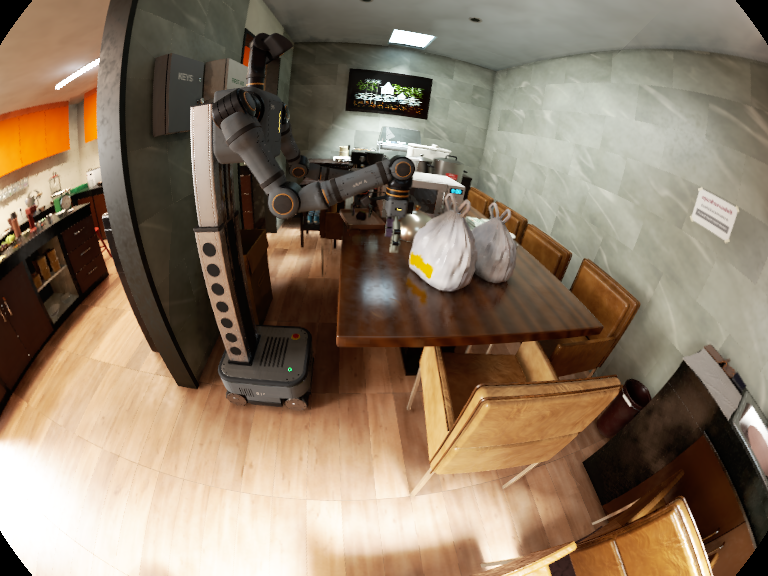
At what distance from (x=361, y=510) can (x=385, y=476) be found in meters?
0.201

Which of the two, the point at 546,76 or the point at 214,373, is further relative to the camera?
the point at 546,76

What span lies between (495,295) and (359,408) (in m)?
0.896

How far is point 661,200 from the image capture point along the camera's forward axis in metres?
1.017

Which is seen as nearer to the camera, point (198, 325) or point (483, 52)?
point (198, 325)

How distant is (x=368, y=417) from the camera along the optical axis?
4.273 feet

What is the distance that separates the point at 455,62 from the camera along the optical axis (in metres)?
2.668

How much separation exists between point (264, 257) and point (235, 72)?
124.6cm

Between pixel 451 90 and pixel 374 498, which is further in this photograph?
pixel 451 90

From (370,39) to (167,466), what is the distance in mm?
4170

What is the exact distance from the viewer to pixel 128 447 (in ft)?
2.621

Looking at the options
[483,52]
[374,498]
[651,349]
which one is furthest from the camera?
[483,52]

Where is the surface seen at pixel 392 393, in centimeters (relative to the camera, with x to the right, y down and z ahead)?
(4.7, 58.8, 145.1)

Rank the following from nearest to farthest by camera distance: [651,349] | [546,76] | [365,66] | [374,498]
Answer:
1. [374,498]
2. [651,349]
3. [546,76]
4. [365,66]

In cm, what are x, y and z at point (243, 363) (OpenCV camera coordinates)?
(-68.2, 36.6, 117.5)

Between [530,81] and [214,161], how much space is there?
3.208 m

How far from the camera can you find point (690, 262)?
0.845m

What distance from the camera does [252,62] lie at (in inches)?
23.25

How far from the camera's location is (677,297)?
944mm

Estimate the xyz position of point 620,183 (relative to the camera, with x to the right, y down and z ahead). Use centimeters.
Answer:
(169.6, -75.0, 134.4)

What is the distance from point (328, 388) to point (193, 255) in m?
1.067

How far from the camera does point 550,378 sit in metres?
0.860

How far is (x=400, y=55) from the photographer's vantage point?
8.502 ft
